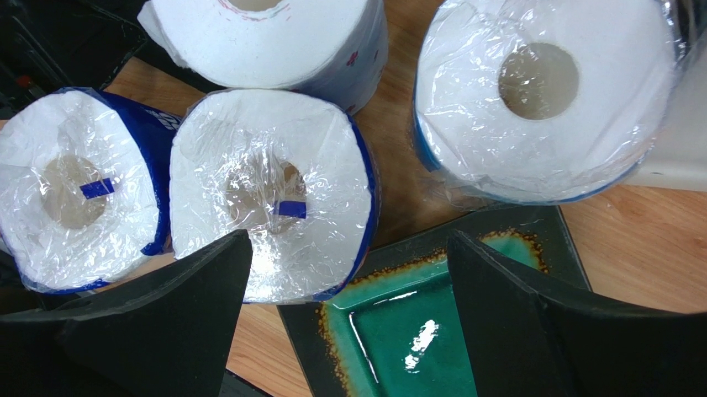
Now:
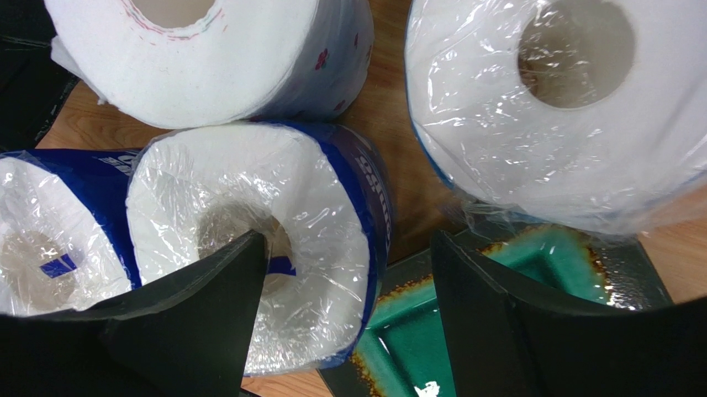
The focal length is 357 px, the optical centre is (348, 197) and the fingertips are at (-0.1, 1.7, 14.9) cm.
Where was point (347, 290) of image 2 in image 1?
[347, 235]
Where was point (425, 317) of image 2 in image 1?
[394, 305]
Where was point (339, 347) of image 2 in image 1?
[332, 283]
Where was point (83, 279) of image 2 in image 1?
[117, 202]
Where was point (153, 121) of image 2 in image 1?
[214, 77]
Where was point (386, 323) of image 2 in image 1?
[358, 307]
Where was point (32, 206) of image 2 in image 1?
[87, 134]
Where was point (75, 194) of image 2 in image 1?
[128, 129]
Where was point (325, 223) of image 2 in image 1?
[338, 178]
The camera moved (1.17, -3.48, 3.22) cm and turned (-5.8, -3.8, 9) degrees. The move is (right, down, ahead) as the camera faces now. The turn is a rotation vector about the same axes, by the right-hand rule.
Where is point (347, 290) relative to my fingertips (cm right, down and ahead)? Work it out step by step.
Same point in image 1: (347, 235)
Lens distortion: small
Corrected for the turn = (347, 235) rotated by (5.8, 3.8, -9) degrees = (374, 197)
Disparity in y = 197 - 290 = -93 px
Pixels from centre = 197 - 197 = 0 px
Depth = (focal length × move down - pixels from centre × move ahead) / disparity = (357 × (-3.48) - 0 × 3.22) / (-93) = (-1242.36 - 0) / (-93) = -1242.36 / (-93) = 13.4 cm
Right of the camera = (x - centre x) × depth / focal length = (347 - 348) × 13.4 / 357 = 0.0 cm
Down from the camera = (y - centre y) × depth / focal length = (290 - 197) × 13.4 / 357 = 3.5 cm
Offset = (right, down, depth) - fingertips = (0.0, 3.5, 13.4) - (-0.1, 1.7, 14.9) = (0.1, 1.8, -1.5) cm
Between the fingers? yes
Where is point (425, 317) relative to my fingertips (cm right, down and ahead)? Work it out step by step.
Same point in image 1: (394, 305)
Lens distortion: small
Corrected for the turn = (394, 305) rotated by (5.8, 3.8, -9) degrees = (430, 258)
Disparity in y = 258 - 317 = -59 px
Pixels from centre = 258 - 197 = 61 px
Depth = (focal length × move down - pixels from centre × move ahead) / disparity = (357 × (-3.48) - 61 × 3.22) / (-59) = (-1242.36 - 196.42) / (-59) = -1438.78 / (-59) = 24.4 cm
Right of the camera = (x - centre x) × depth / focal length = (425 - 348) × 24.4 / 357 = 5.3 cm
Down from the camera = (y - centre y) × depth / focal length = (317 - 197) × 24.4 / 357 = 8.2 cm
Offset = (right, down, depth) - fingertips = (5.3, 8.2, 24.4) - (-0.1, 1.7, 14.9) = (5.4, 6.5, 9.5) cm
Between the fingers? no
